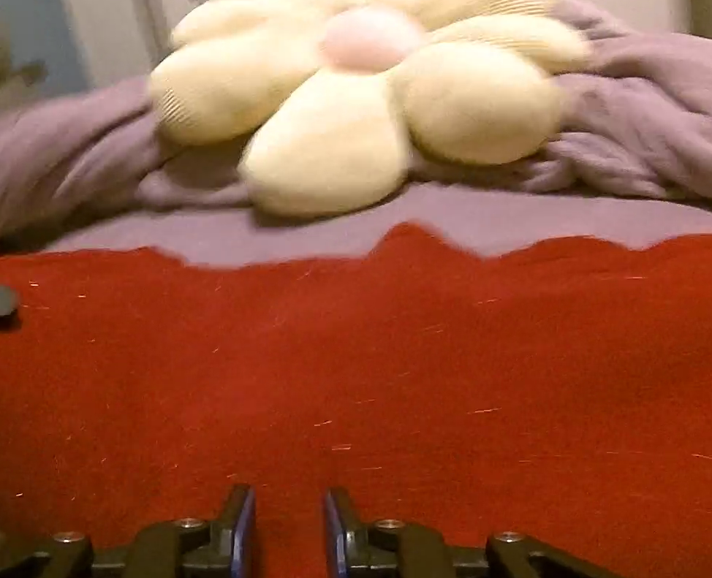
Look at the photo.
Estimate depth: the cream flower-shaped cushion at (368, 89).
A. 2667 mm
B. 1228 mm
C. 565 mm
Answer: C
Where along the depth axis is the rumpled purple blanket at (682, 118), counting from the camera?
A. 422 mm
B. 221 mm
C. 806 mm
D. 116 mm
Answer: A
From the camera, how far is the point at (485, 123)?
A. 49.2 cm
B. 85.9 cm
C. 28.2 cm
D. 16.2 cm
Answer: A
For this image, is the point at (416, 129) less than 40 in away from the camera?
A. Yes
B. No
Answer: A
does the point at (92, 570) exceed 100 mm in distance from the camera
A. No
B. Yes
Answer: A
